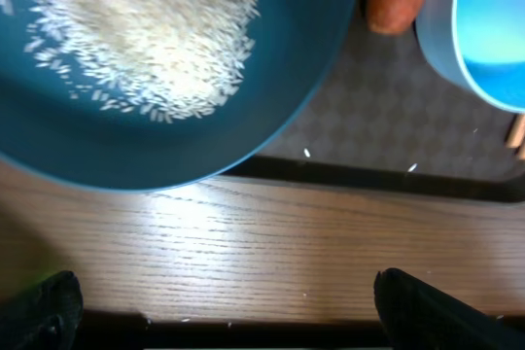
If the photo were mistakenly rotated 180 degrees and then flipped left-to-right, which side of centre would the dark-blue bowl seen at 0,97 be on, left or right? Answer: left
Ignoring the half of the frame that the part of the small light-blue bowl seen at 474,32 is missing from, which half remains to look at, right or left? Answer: right
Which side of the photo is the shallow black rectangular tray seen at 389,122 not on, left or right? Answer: left
